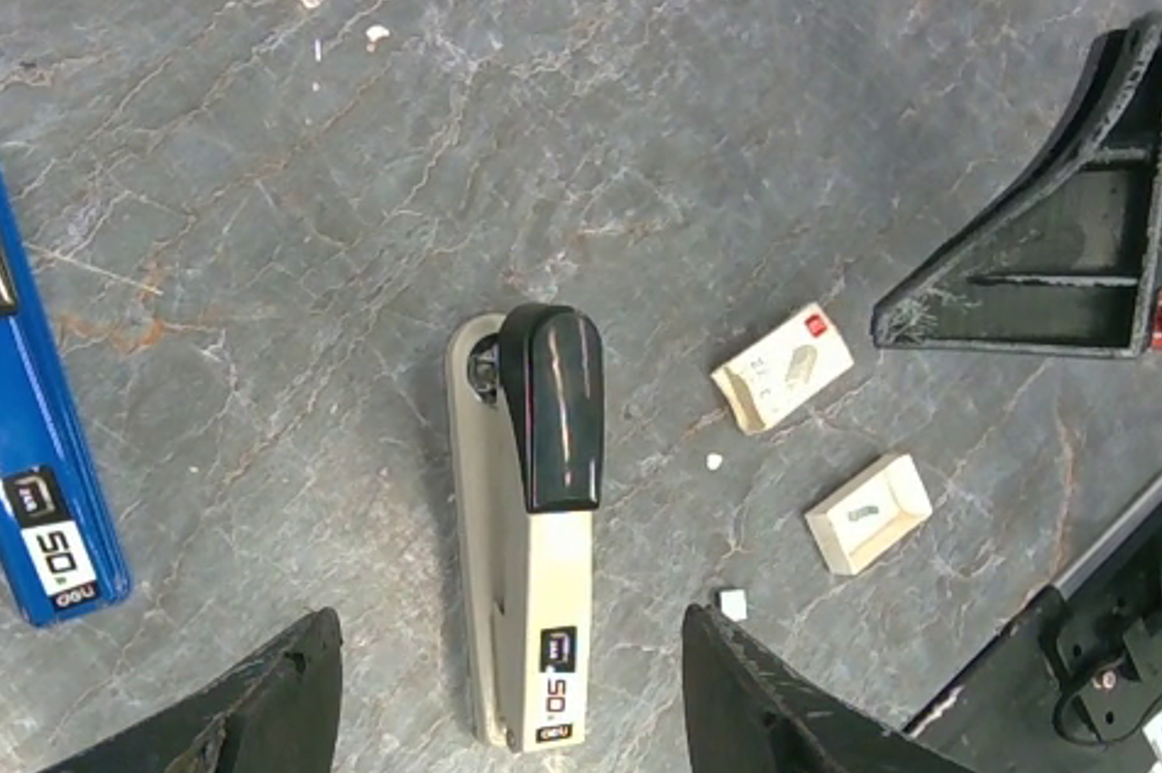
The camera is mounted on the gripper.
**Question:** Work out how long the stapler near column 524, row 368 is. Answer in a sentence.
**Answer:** Based on the photo, the length of the stapler near column 524, row 368 is estimated at 5.6 in.

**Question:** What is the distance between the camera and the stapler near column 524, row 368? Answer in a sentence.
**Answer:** Judging by eye, the stapler near column 524, row 368 is 11.5 in from the camera.

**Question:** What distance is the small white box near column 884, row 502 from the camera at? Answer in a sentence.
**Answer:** The distance from the camera to the small white box near column 884, row 502 is 15.9 in.

